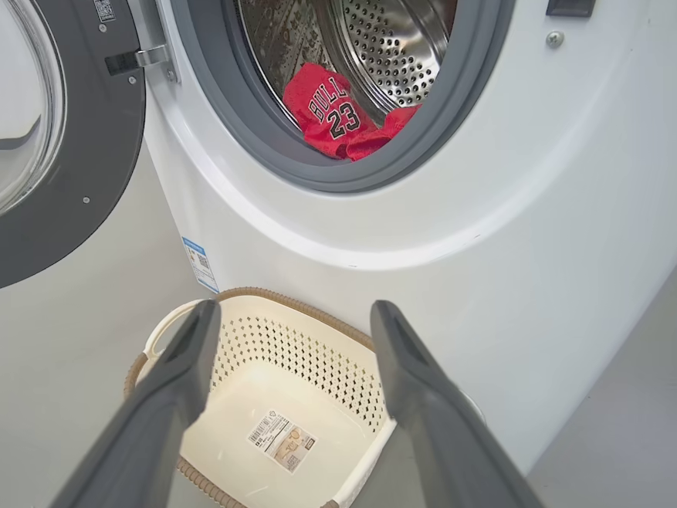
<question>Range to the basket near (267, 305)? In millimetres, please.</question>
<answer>about 503 mm</answer>
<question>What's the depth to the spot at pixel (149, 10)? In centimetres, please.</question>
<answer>about 39.1 cm</answer>
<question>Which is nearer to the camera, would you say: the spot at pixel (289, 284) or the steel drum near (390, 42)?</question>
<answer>the spot at pixel (289, 284)</answer>
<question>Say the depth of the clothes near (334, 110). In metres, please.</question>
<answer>about 0.425 m</answer>
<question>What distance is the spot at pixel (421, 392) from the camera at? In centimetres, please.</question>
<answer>about 7.5 cm</answer>
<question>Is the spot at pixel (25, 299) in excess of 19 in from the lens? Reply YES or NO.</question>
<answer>YES</answer>
